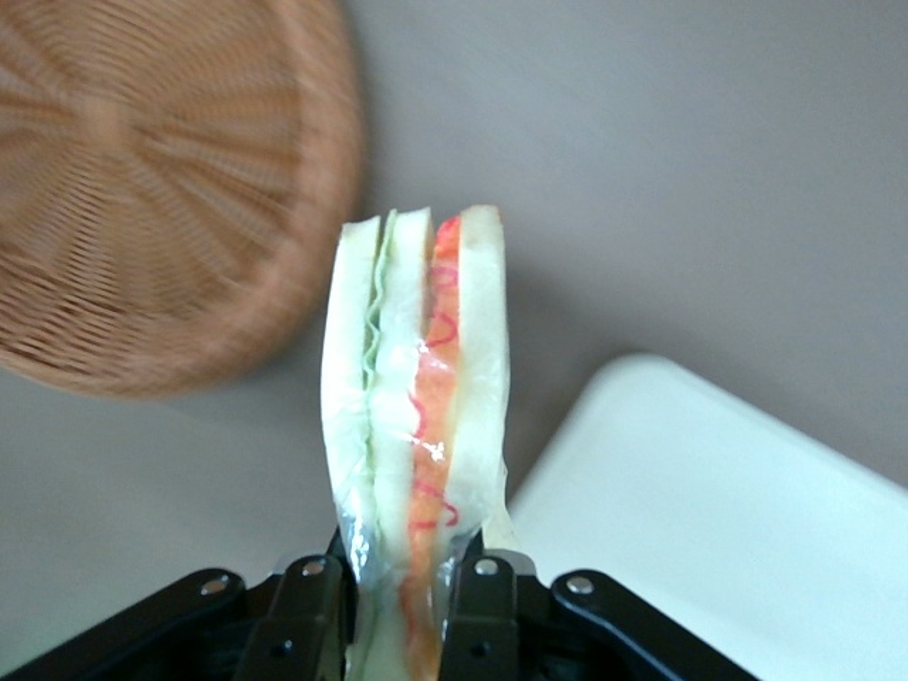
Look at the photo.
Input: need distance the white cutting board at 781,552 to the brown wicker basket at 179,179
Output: 43.0 centimeters
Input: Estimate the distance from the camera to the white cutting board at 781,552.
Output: 35.0 centimeters
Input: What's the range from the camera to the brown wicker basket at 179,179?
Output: 30.9 centimeters
